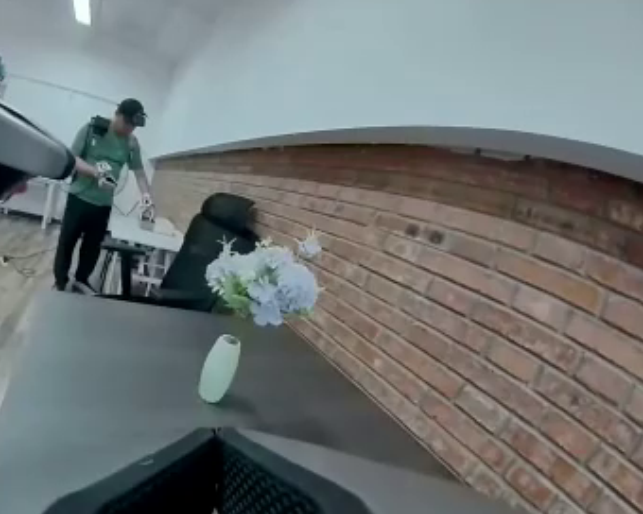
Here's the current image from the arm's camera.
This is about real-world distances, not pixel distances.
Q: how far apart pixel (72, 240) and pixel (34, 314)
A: 1700 mm
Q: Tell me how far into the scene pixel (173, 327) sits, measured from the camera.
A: 629 mm
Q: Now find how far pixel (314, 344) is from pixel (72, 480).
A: 792 mm
